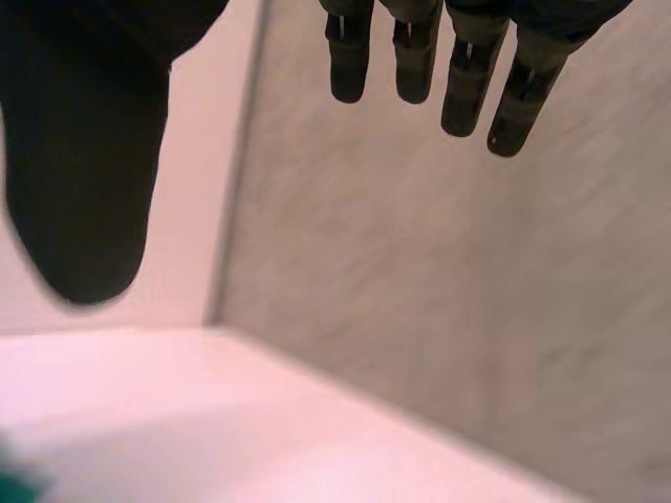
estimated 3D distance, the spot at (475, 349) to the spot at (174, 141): 66.6 cm
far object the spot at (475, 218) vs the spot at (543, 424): the spot at (475, 218)
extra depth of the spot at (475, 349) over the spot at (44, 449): 12.2 cm
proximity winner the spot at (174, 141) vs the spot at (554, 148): the spot at (554, 148)
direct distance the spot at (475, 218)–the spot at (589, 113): 17.8 cm
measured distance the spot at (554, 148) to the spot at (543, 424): 33.2 cm
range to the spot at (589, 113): 48.4 cm
